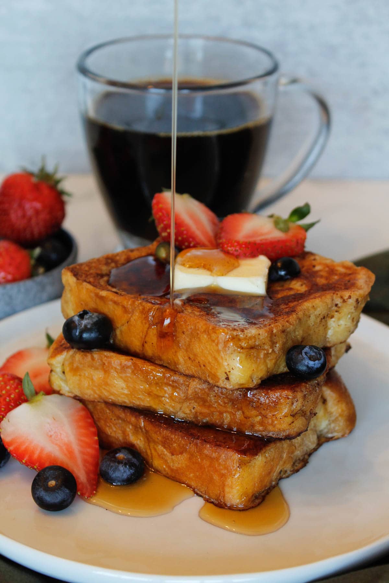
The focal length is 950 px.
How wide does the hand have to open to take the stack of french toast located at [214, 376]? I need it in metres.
0.099 metres.
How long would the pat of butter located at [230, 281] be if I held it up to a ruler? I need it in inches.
1.3 inches.
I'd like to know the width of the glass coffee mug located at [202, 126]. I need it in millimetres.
116 millimetres.
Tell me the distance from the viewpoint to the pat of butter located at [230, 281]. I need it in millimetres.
323 millimetres.
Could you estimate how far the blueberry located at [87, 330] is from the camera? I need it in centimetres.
32.0 centimetres.
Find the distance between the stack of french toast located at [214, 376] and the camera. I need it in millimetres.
304 millimetres.
